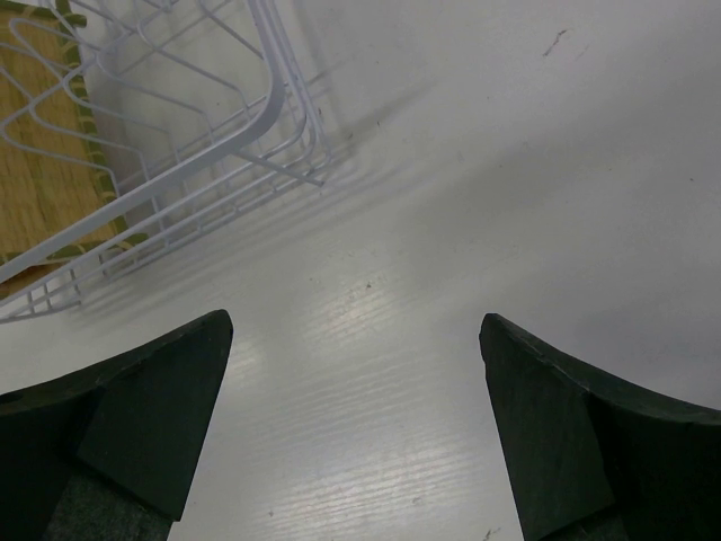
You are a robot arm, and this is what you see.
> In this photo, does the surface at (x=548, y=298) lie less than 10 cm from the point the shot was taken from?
no
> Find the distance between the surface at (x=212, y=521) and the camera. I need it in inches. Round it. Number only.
12
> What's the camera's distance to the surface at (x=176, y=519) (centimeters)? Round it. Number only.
11
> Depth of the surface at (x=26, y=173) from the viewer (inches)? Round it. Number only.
11
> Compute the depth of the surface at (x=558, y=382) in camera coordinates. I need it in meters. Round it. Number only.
0.09
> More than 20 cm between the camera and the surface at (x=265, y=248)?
yes
